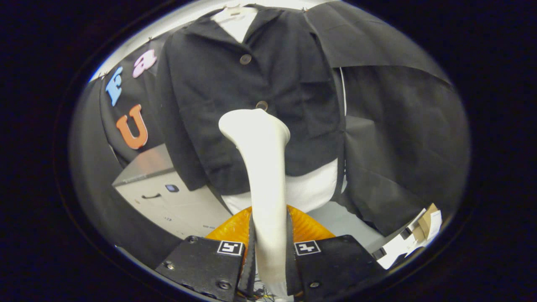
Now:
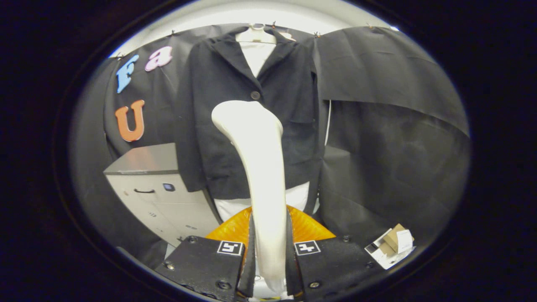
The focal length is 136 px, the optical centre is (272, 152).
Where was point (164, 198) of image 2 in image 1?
[172, 200]
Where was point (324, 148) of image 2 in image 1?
[345, 119]
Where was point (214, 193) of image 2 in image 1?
[219, 188]
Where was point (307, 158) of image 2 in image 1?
[330, 128]
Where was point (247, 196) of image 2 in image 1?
hidden
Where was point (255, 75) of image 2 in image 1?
[240, 41]
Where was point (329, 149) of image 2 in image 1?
[351, 120]
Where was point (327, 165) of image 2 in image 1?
[351, 137]
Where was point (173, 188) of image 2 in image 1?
[176, 189]
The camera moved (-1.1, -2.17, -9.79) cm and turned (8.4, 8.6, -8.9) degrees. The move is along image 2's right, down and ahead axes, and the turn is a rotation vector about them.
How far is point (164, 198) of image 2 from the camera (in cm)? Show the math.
Same point in image 1: (172, 200)
Lens distortion: too large to triangulate
Depth by eye ≈ 34.1 cm
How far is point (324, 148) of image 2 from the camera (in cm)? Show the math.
Same point in image 1: (345, 119)
Lens distortion: too large to triangulate
Depth by eye ≈ 100.6 cm
